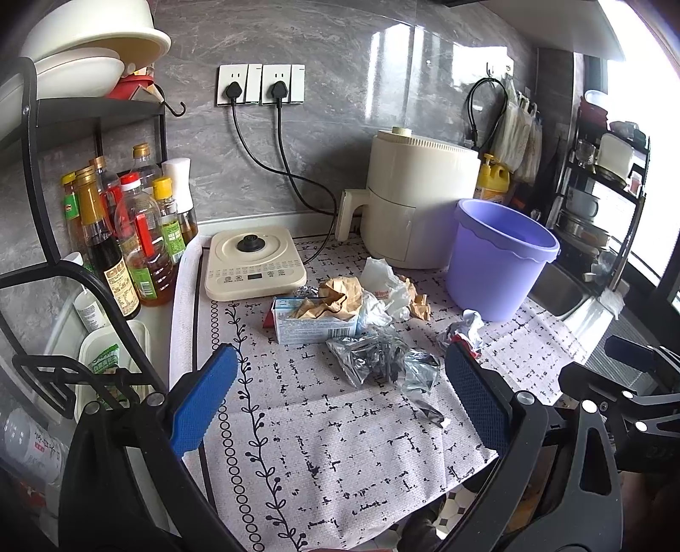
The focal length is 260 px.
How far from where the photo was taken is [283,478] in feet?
0.623

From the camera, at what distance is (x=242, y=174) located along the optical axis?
0.503 meters

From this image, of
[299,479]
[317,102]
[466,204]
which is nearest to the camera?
[299,479]

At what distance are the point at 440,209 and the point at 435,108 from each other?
34.9 centimetres

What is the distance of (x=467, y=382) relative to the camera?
8.8 centimetres

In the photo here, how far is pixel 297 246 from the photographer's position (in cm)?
56.5

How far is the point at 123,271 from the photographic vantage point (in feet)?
0.986

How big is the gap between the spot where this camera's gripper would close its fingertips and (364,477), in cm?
18.2

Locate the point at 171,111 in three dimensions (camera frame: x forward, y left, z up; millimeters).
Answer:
(339, 310, 296)

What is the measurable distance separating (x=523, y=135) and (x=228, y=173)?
852 millimetres

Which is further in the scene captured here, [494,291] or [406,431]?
[494,291]

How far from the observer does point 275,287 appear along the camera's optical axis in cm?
39.8

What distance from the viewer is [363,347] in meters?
0.307

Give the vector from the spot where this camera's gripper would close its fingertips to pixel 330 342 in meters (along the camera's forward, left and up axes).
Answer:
(0.204, 0.011, -0.057)

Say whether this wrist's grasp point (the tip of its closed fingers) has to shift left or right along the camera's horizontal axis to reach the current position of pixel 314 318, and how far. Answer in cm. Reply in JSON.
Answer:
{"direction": "left", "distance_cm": 2.8}

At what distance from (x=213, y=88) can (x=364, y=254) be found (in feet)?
1.564

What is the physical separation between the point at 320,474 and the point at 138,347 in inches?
8.04

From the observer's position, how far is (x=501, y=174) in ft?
2.264

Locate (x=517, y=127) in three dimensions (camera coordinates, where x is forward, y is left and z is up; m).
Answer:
(0.580, -0.559, 0.453)

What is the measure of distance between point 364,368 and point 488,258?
236 mm

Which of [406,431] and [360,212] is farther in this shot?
[360,212]

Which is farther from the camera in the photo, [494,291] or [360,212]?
[360,212]

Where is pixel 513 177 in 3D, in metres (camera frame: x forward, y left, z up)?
(0.700, -0.592, 0.323)

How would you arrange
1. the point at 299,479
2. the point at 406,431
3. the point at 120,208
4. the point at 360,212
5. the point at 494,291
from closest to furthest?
1. the point at 299,479
2. the point at 406,431
3. the point at 120,208
4. the point at 494,291
5. the point at 360,212

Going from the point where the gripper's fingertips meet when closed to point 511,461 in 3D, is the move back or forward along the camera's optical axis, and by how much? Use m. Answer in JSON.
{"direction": "back", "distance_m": 0.090}

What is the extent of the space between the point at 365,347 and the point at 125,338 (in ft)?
0.847

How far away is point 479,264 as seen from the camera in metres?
0.360
